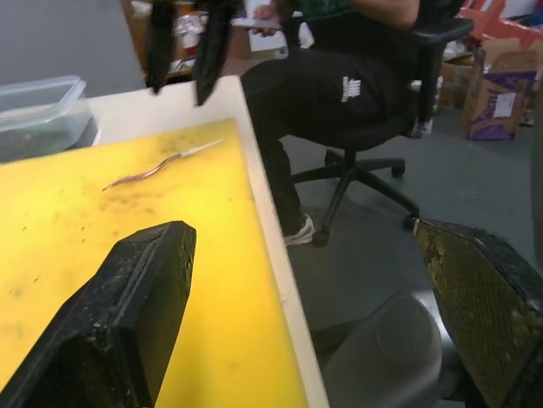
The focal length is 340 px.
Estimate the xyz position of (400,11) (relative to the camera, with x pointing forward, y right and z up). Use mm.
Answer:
(767, 294, 435)

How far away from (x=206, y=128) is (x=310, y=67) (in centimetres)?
56.6

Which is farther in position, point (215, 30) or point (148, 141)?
point (148, 141)

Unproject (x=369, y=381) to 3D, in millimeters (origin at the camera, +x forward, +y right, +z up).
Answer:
(318, 93, -167)

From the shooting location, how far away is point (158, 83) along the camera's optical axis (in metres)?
0.296

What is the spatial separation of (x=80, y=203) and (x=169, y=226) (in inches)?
8.80

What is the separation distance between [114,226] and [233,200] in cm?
8.6

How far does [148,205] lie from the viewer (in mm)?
257

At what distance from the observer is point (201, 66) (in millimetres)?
256

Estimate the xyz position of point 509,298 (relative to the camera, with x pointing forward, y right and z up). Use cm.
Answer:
(6.2, 4.4, -1.8)

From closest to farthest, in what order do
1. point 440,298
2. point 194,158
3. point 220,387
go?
point 440,298, point 220,387, point 194,158

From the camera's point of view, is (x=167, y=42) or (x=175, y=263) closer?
(x=175, y=263)

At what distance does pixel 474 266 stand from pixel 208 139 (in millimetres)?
293

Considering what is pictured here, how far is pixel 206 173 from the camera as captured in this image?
28.5cm

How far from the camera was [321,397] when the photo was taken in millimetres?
145

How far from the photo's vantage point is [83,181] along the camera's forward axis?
11.73 inches

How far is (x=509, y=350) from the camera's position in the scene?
6.2 cm

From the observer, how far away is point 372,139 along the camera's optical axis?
949 millimetres

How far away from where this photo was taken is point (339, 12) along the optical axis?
0.854 meters

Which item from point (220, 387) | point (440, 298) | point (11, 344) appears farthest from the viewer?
point (11, 344)

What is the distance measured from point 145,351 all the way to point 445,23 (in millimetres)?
1017

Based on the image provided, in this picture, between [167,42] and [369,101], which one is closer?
[167,42]

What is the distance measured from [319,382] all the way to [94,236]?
17.7 cm
